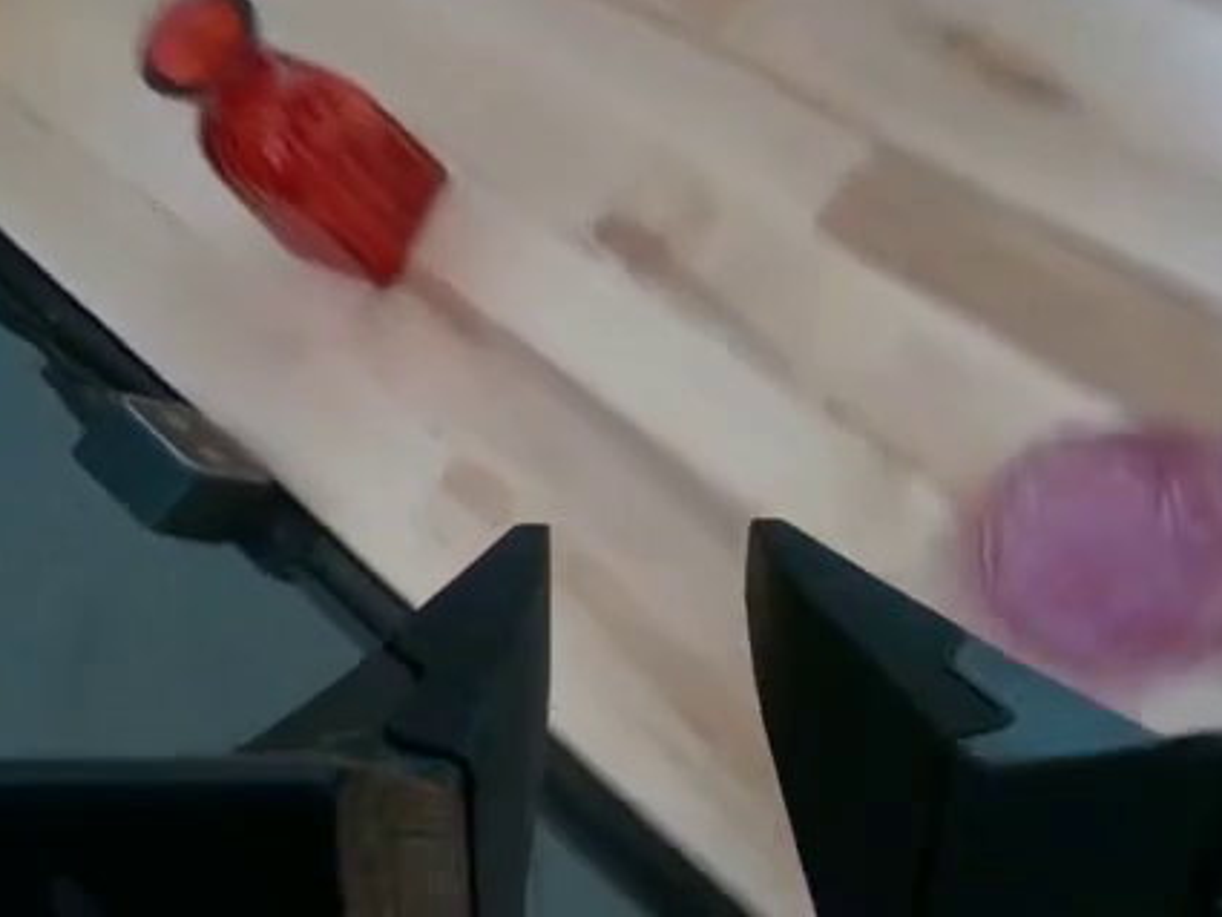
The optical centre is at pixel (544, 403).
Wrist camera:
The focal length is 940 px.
x, y, z in m of the red vase relative to the camera (x right, y up, z backward)? Answer: (-0.076, 0.075, -0.297)
